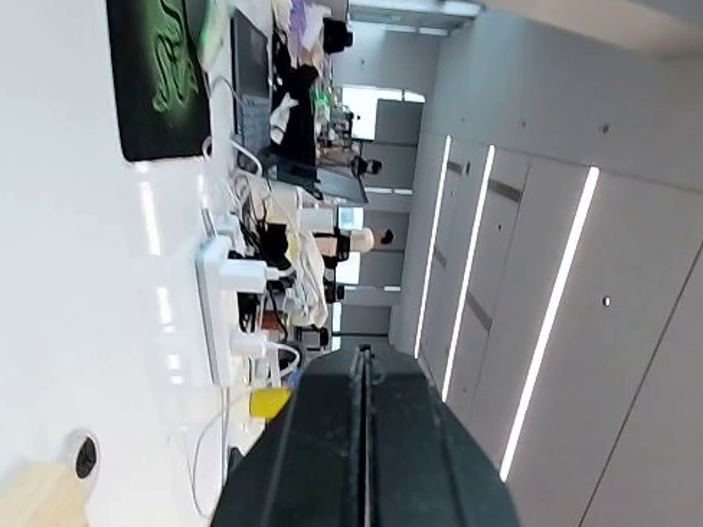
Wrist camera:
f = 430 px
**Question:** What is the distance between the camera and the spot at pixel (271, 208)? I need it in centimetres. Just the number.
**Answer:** 122.6

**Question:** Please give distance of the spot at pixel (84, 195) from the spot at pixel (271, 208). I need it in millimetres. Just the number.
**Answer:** 918

